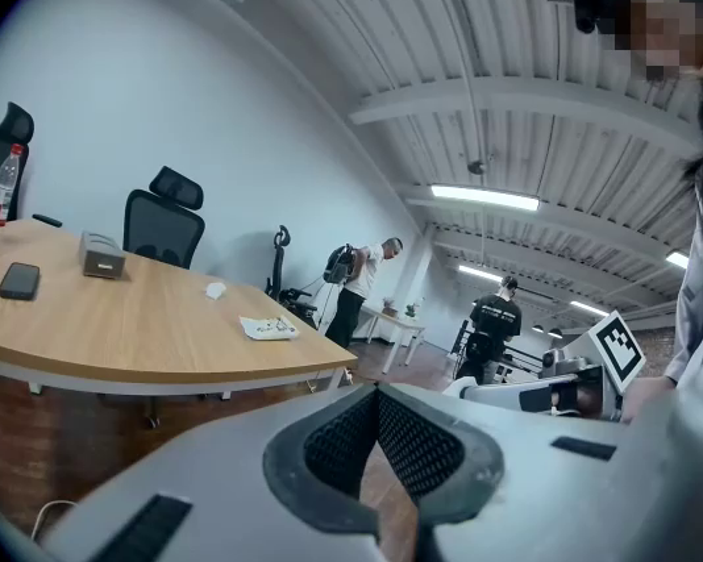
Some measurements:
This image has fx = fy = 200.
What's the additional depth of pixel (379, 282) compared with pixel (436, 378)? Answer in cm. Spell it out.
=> seventy centimetres
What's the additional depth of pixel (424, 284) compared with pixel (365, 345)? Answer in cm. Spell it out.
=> one hundred fifty centimetres
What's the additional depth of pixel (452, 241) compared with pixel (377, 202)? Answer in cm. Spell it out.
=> one hundred thirty-three centimetres
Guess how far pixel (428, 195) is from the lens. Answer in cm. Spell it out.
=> three hundred twelve centimetres
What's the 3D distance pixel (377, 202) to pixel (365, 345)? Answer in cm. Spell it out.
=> two hundred fifty-one centimetres
